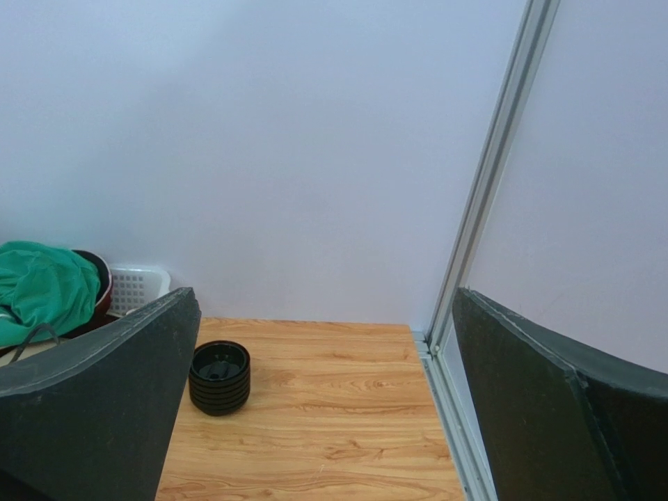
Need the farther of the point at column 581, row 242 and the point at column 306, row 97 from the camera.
the point at column 306, row 97
